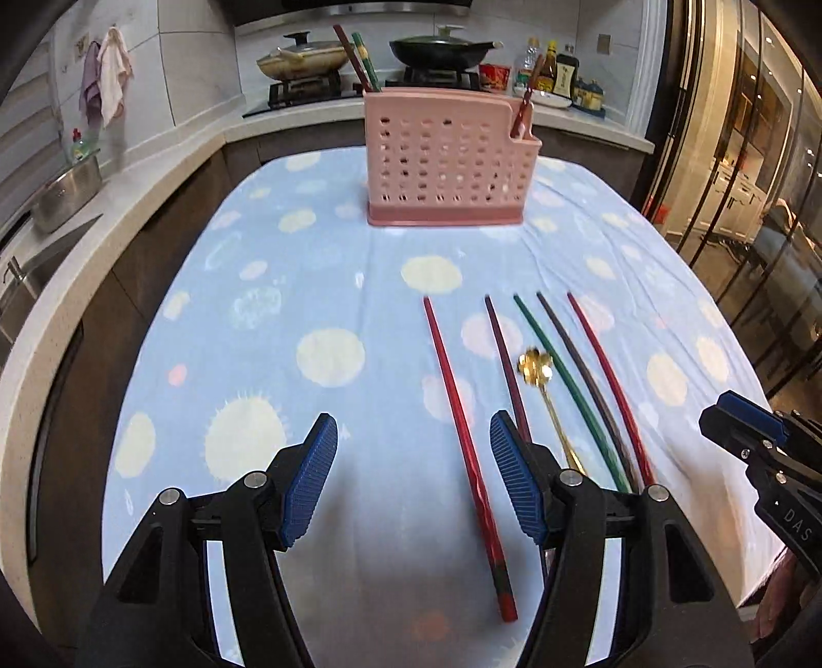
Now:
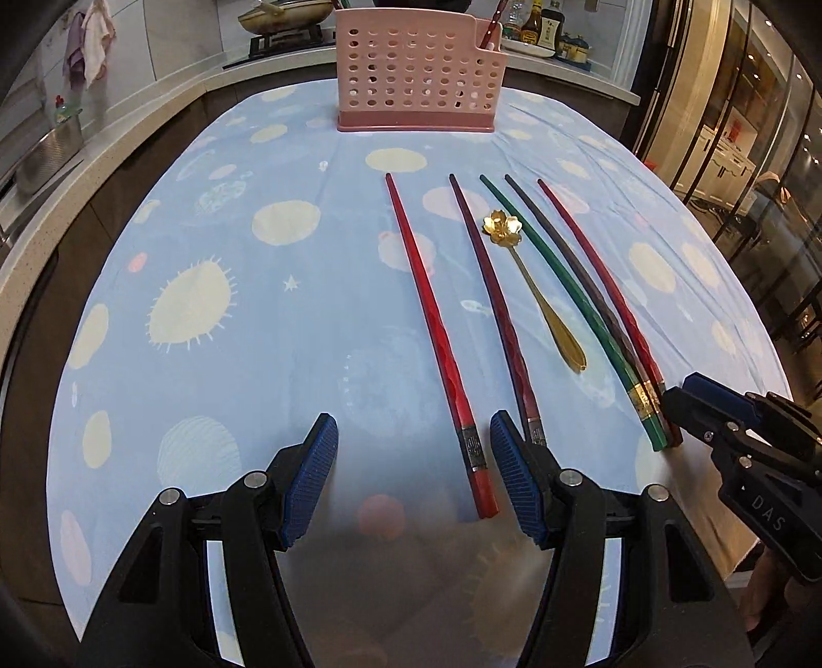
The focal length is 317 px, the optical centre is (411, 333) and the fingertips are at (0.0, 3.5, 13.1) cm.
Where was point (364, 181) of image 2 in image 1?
[402, 304]
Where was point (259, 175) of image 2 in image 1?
[293, 284]
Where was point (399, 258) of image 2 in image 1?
[442, 407]
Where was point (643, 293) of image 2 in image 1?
[656, 413]
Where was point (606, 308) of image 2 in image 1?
[620, 441]
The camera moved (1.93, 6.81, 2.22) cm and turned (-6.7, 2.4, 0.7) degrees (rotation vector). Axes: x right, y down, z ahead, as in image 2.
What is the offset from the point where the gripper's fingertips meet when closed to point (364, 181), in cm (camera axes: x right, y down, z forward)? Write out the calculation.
Match in image 1: (402, 304)
Lens distortion: too large to triangulate
Depth ≈ 22.7 cm
Right of the camera ≈ -3.7 cm
Down from the camera ≈ -12.0 cm
Offset = (right, down, depth) - fingertips = (-3.7, -12.0, 22.7) - (0.0, 3.5, 13.1) = (-3.7, -15.5, 9.6) cm
Between the fingers? no
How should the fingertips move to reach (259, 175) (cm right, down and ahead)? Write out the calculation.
Match in image 1: (293, 284)
Lens distortion: too large to triangulate
Depth ≈ 23.5 cm
Right of the camera ≈ -13.7 cm
Down from the camera ≈ -14.2 cm
Offset = (right, down, depth) - fingertips = (-13.7, -14.2, 23.5) - (0.0, 3.5, 13.1) = (-13.7, -17.7, 10.4) cm
Between the fingers? no
